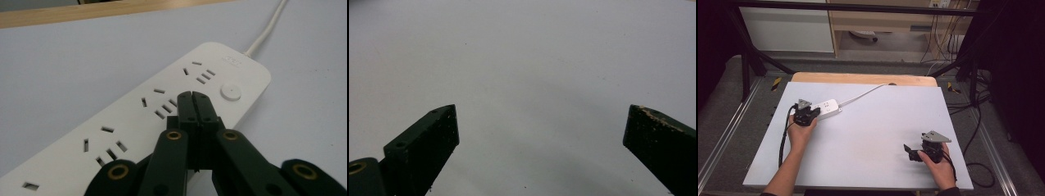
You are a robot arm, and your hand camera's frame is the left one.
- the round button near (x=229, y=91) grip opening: 0.014 m
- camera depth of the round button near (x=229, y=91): 0.124 m
